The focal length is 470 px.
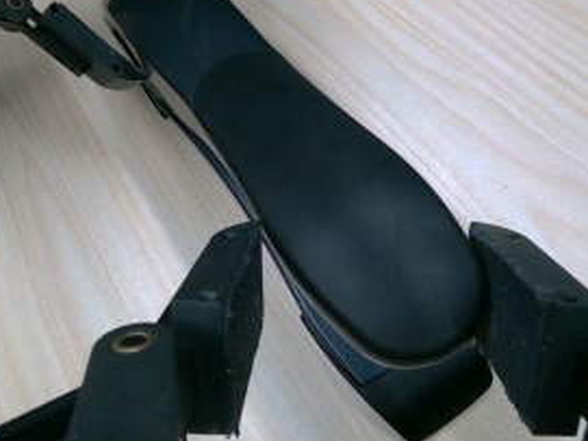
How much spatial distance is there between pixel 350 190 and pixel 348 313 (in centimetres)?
2.9

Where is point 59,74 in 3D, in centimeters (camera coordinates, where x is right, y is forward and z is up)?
(-13.5, 28.3, 8.4)

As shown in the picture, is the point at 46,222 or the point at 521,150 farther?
the point at 46,222

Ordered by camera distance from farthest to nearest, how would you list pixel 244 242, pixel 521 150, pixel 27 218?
pixel 27 218, pixel 521 150, pixel 244 242

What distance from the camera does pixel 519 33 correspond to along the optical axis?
22.2 cm

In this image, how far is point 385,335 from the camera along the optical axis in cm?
9.4

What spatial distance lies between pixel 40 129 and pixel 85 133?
0.030m

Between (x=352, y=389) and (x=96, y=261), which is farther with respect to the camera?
(x=96, y=261)

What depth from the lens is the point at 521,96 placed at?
0.208 metres

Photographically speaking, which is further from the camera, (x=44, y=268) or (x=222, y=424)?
(x=44, y=268)

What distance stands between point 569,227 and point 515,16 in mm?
113

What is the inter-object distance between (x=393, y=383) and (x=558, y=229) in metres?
0.091

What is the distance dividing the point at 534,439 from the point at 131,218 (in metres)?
0.193

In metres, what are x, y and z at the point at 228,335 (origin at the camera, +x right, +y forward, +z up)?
(-0.010, 0.073, -0.018)

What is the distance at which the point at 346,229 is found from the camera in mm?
103

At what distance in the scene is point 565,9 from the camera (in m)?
0.221

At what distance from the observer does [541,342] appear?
6.9 cm

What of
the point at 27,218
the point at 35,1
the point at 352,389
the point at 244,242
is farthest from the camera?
the point at 35,1

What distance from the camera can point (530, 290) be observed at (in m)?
0.072

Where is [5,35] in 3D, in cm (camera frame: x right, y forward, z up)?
(-18.1, 30.9, 11.6)

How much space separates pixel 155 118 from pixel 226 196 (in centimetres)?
6.6

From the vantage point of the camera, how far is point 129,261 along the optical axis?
0.723 feet

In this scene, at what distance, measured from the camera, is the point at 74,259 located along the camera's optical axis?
22.8cm
